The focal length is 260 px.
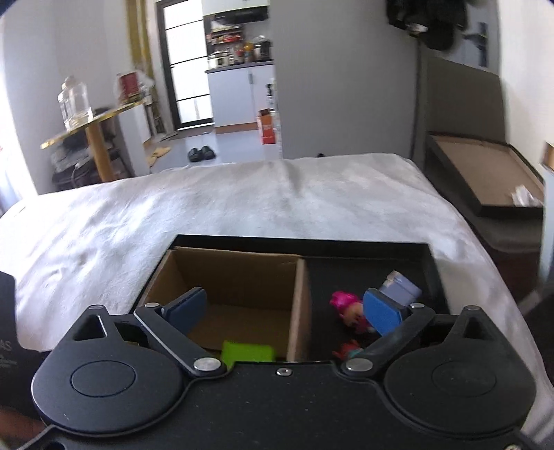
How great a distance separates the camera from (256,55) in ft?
7.625

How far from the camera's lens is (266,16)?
2083mm

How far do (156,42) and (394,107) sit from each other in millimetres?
2848

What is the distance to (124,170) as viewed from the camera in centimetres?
154.4

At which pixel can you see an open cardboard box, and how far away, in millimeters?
(242, 273), 274 millimeters

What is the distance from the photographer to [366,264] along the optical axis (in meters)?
0.357

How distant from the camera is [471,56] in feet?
2.293

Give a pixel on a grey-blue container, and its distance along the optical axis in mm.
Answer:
(401, 285), 274 mm

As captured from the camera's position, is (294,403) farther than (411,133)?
No

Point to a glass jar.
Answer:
(74, 104)

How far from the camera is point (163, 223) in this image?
507mm

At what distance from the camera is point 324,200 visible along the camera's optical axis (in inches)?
20.57

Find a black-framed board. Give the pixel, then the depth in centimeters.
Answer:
(485, 173), 54.4 centimeters

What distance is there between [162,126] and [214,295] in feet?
10.563

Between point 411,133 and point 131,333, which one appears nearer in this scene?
point 131,333

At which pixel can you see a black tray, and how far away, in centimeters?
(429,263), 32.0 centimeters

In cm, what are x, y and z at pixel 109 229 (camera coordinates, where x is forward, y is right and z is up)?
(50.8, -40.9, -0.3)

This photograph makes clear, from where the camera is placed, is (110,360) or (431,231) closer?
(110,360)

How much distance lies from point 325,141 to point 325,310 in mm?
1420

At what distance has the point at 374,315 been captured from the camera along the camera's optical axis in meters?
0.110

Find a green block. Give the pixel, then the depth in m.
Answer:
(247, 351), 0.216 m

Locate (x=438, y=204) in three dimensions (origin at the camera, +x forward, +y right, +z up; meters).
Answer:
(0.455, 0.315, 0.049)

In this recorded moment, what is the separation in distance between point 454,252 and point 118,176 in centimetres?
182.8
